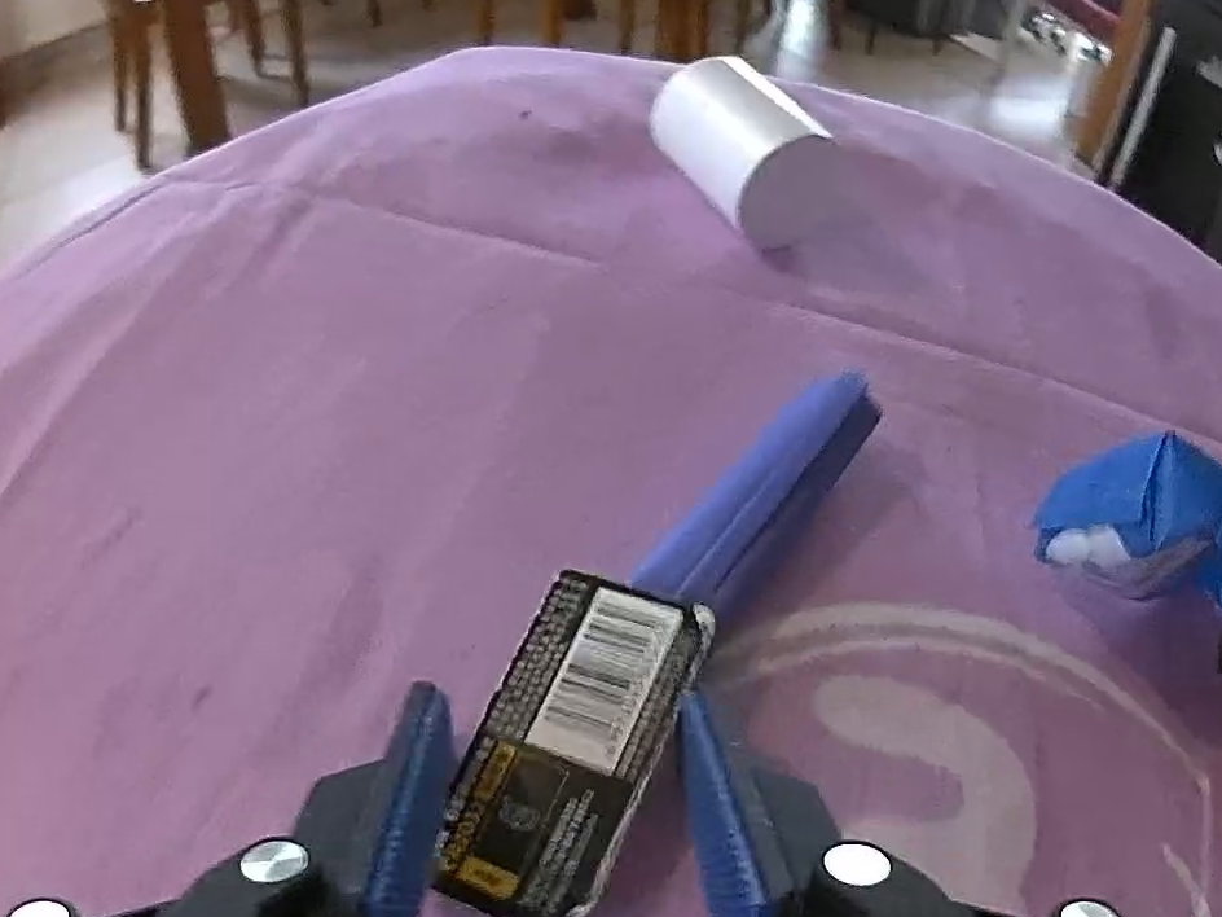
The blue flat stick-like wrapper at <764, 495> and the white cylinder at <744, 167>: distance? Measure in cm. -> Roughly 11.1 centimeters.
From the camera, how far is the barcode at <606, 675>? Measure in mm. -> Roughly 127 millimeters.
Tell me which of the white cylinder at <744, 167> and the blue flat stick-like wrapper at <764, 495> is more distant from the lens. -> The white cylinder.
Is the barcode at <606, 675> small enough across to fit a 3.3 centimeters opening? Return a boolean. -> True
